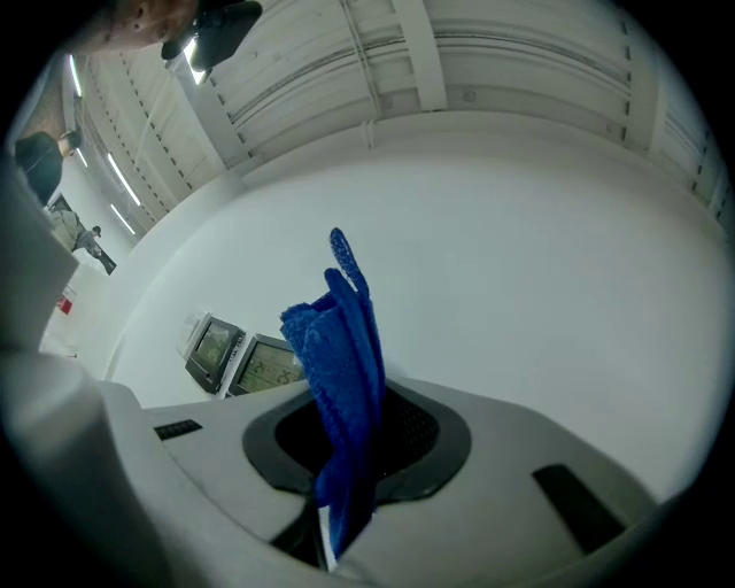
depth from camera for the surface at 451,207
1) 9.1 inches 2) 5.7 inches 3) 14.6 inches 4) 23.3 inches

1)

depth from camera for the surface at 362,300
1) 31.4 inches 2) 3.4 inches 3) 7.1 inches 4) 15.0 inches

2)

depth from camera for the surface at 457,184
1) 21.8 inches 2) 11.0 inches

2)

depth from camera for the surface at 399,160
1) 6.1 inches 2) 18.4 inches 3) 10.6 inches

2)

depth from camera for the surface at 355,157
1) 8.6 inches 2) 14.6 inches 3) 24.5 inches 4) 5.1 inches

3)

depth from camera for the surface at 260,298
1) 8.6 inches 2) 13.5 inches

1)

